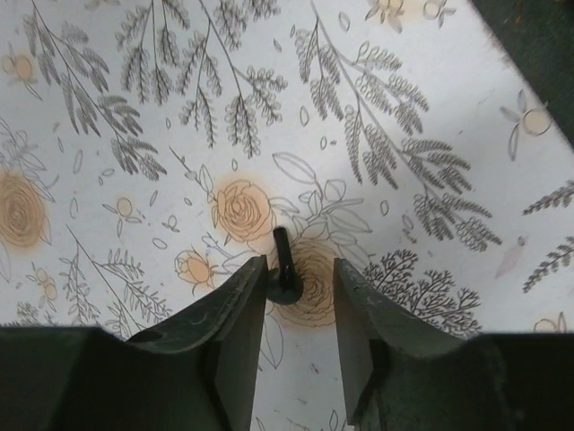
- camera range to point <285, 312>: 17.0 cm.
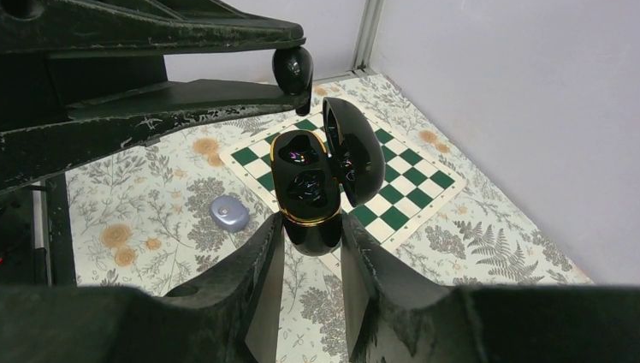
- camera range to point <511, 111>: 64.8 cm.
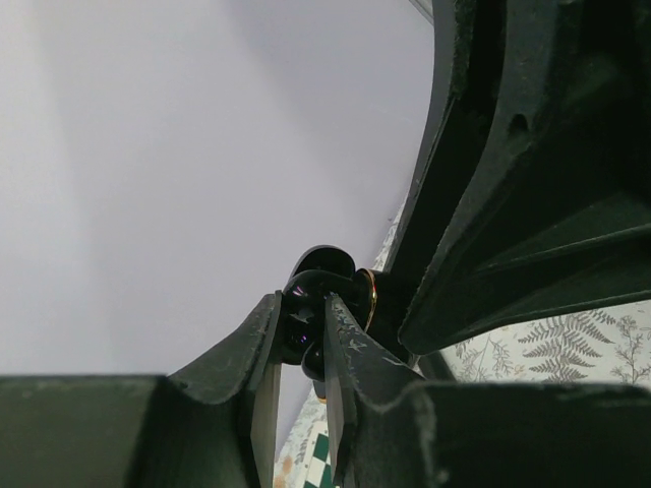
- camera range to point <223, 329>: 68.6 cm.
